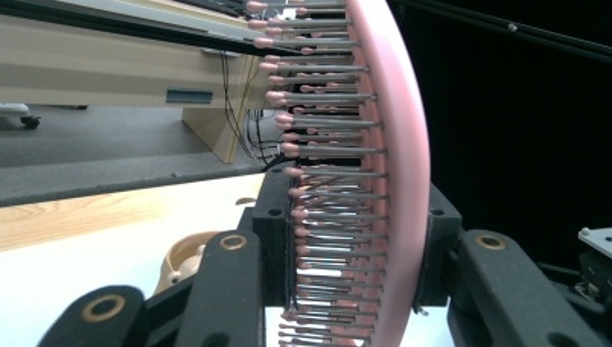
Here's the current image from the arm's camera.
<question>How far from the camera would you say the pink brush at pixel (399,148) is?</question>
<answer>around 7.1 centimetres</answer>
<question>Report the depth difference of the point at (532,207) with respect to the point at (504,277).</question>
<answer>around 98.0 centimetres</answer>
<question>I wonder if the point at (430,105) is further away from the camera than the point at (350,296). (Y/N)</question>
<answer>Y</answer>
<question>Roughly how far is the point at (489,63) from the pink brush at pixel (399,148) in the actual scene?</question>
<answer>around 121.1 centimetres</answer>
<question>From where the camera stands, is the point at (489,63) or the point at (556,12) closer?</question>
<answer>the point at (556,12)</answer>
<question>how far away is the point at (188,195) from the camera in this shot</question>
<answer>around 49.2 centimetres</answer>
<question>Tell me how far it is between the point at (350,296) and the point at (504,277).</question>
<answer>around 3.9 centimetres</answer>
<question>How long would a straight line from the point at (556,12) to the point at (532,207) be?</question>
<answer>around 57.3 centimetres</answer>
